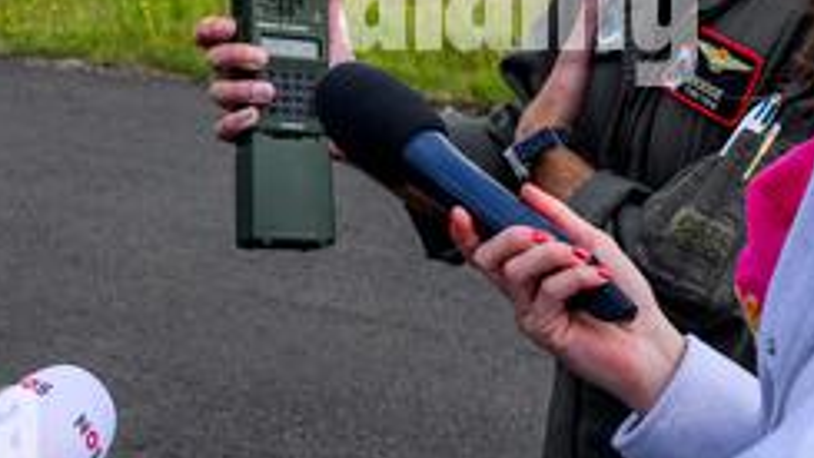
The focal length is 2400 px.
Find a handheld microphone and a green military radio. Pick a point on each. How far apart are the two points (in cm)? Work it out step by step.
Handheld microphone: pixel (433, 164), depth ≈ 163.5 cm
Green military radio: pixel (287, 41), depth ≈ 214.7 cm
Offset across the image ≈ 17.0 cm
Depth offset = 214.7 - 163.5 = 51.2 cm
Total distance = √(offset across the image² + depth offset²) = √(17.0² + 51.2²) = 53.9 cm
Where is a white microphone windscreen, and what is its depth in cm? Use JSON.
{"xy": [34, 443], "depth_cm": 149.0}
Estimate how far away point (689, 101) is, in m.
1.913
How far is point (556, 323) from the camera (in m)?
1.596
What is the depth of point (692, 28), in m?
1.921
